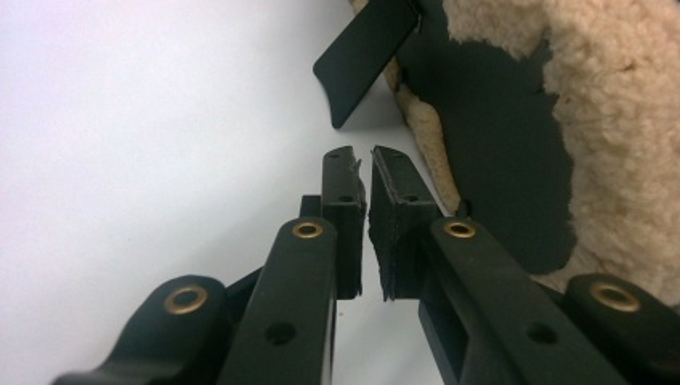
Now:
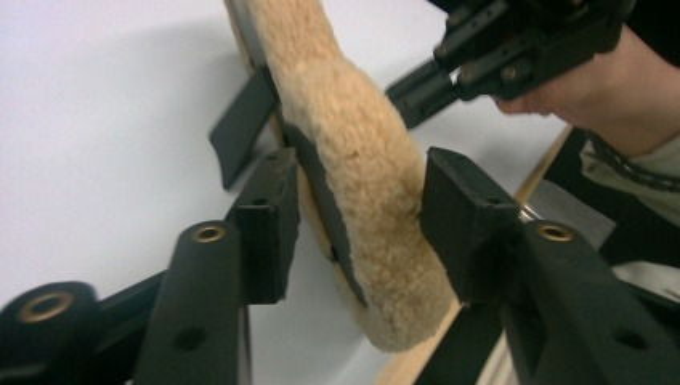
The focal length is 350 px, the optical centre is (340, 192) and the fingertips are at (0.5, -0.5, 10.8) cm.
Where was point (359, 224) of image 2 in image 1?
[632, 165]
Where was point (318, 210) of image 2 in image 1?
[447, 158]
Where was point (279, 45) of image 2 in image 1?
out of view
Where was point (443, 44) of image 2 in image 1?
out of view
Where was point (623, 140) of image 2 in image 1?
out of view
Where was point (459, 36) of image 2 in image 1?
out of view
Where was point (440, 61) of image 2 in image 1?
out of view
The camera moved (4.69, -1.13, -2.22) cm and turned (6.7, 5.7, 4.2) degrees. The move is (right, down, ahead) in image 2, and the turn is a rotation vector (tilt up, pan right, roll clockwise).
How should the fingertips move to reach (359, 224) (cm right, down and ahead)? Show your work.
Match in image 1: (632, 165)
Lens distortion: small
Corrected for the turn = (632, 165) rotated by (-6.7, -5.7, -4.2) degrees = (575, 188)
Disparity in x = 575 - 359 = 216 px
Pixels from centre = 575 - 340 = 235 px
Depth = (focal length · move right - pixels from centre · move ahead) / disparity = (350 · 4.69 - 235 · (-2.22)) / 216 = (1641.5 - (-521.7)) / 216 = 2163.2 / 216 = 10.0 cm
Right of the camera = (x - centre x) · depth / focal length = (359 - 340) · 10.0 / 350 = 0.5 cm
Down from the camera = (y - centre y) · depth / focal length = (224 - 192) · 10.0 / 350 = 0.9 cm
From the fingertips = (right, down, depth) - fingertips = (0.5, 0.9, 10.0) - (0.5, -0.5, 10.8) = (0.0, 1.4, -0.8) cm
Would closing now pinch that exact spot? maybe
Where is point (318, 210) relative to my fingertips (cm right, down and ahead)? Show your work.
Match in image 1: (447, 158)
Lens distortion: small
Corrected for the turn = (447, 158) rotated by (-6.7, -5.7, -4.2) degrees = (408, 193)
Disparity in x = 408 - 318 = 90 px
Pixels from centre = 408 - 340 = 68 px
Depth = (focal length · move right - pixels from centre · move ahead) / disparity = (350 · 4.69 - 68 · (-2.22)) / 90 = (1641.5 - (-150.96)) / 90 = 1792.46 / 90 = 19.9 cm
Right of the camera = (x - centre x) · depth / focal length = (318 - 340) · 19.9 / 350 = -1.3 cm
Down from the camera = (y - centre y) · depth / focal length = (210 - 192) · 19.9 / 350 = 1.0 cm
From the fingertips = (right, down, depth) - fingertips = (-1.3, 1.0, 19.9) - (0.5, -0.5, 10.8) = (-1.8, 1.5, 9.1) cm
Would closing now pinch that exact spot? no
